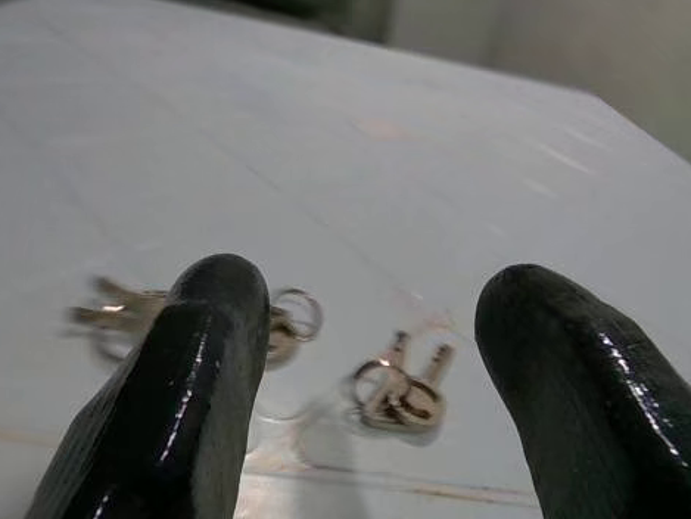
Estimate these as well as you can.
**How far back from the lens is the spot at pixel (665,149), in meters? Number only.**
0.72

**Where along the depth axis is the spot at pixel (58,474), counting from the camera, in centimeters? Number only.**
6

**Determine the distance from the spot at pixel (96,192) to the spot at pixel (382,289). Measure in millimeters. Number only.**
153

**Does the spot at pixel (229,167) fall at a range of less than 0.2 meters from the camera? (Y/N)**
N

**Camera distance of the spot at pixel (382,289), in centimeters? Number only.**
28

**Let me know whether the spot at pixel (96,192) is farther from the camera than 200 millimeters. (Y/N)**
Y

